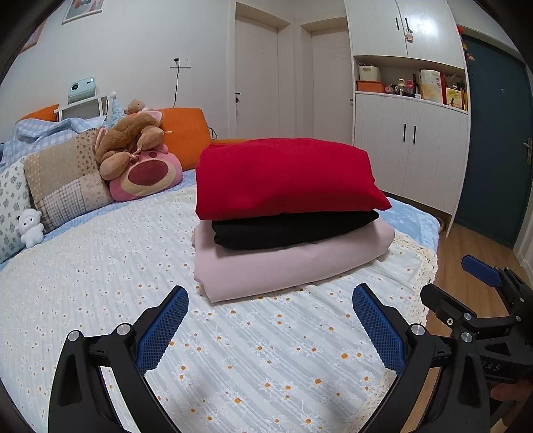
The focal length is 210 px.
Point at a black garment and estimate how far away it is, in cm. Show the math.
Pixel: (280, 230)
Opposite edges: (294, 214), (297, 243)
Apparent span = sqrt((297 - 294)^2 + (243 - 214)^2) = 29 px
Physical span: about 3.7 cm
Depth = focal length * physical span / apparent span = 210 * 3.7 / 29 = 26.8 cm
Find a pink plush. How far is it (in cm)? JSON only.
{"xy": [156, 172], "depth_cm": 72.3}
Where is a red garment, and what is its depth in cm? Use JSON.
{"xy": [269, 176], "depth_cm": 23.1}
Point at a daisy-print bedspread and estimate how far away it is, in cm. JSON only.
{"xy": [289, 360], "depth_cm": 16.9}
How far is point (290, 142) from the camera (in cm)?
29.0
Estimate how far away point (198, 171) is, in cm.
24.2
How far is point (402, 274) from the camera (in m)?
0.261
